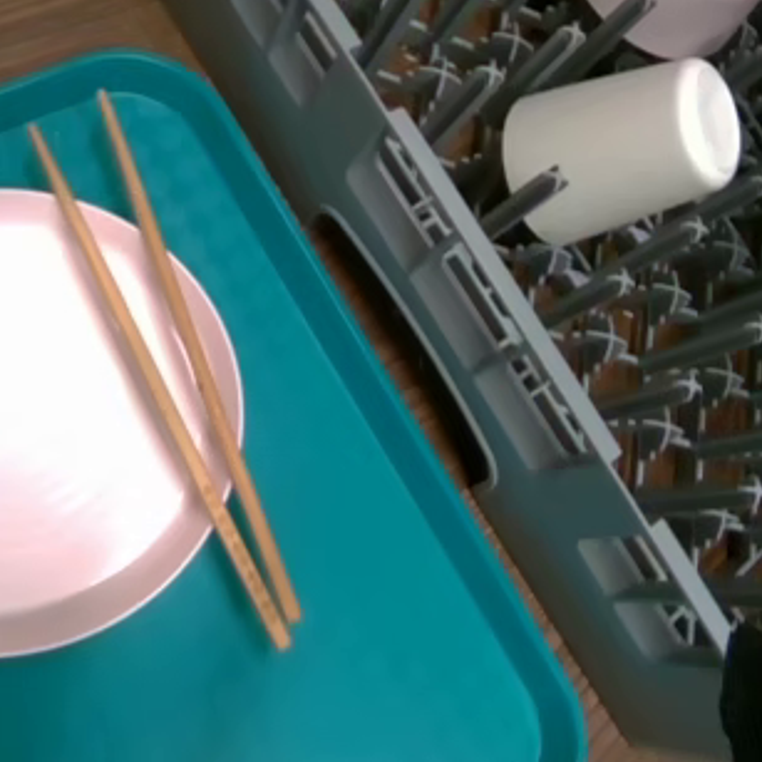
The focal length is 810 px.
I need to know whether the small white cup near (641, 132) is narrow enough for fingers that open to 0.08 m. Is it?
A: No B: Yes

B

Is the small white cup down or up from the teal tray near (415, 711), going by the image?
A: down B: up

B

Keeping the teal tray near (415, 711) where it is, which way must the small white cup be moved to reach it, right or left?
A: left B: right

A

